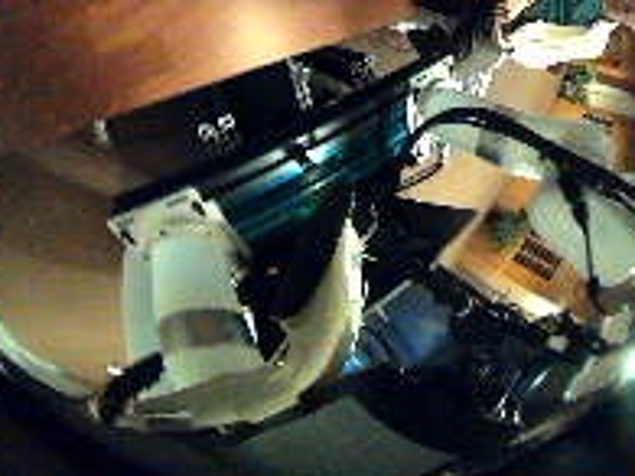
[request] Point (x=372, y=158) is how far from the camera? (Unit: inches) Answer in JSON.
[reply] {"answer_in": 15.7}
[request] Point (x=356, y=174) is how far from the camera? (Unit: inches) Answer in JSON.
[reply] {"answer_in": 16.0}
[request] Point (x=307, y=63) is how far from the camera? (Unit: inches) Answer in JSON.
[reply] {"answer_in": 15.4}
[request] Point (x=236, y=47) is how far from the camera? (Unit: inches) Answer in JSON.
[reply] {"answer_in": 5.7}
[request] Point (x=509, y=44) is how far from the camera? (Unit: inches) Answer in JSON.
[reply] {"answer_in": 24.0}
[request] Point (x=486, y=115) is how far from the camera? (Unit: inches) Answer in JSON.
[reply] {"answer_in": 8.4}
